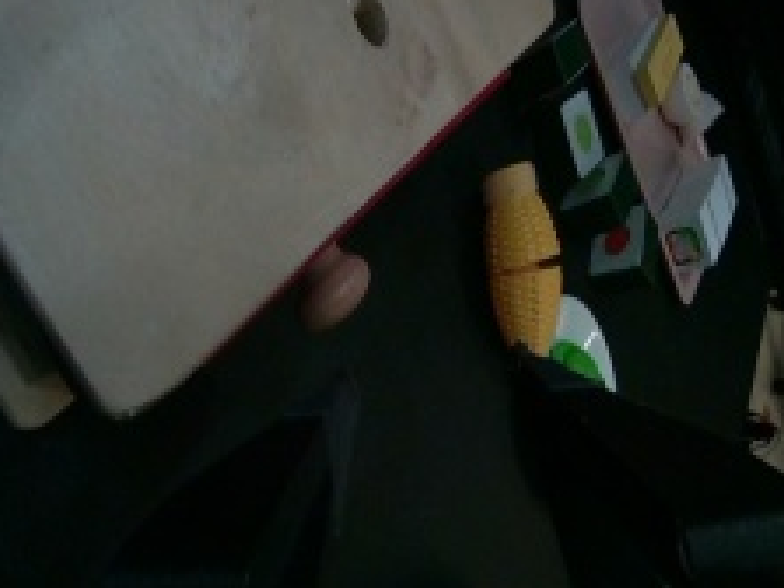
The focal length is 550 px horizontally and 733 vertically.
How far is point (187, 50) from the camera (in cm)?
8.4
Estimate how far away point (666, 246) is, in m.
0.438
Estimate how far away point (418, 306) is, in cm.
25.6
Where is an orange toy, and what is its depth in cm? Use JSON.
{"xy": [523, 239], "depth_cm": 27.2}
